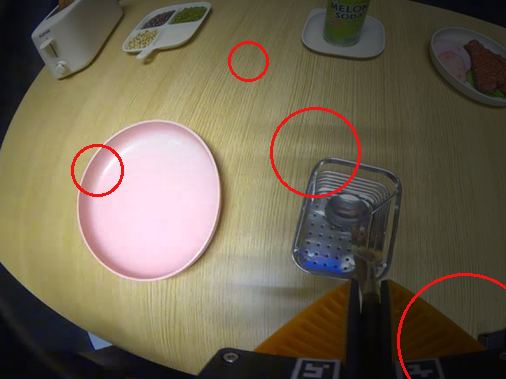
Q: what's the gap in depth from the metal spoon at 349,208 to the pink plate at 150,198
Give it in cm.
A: 7.3cm
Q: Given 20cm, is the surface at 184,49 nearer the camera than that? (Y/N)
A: N
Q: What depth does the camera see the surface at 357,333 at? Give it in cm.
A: 9.0cm
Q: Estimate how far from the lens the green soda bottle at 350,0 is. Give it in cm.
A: 29.4cm
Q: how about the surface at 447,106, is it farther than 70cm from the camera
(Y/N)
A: N
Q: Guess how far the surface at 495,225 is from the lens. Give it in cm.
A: 25.9cm
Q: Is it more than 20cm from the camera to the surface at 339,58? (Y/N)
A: Y
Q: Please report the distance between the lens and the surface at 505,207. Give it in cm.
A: 26.2cm
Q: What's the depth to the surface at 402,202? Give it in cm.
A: 29.7cm
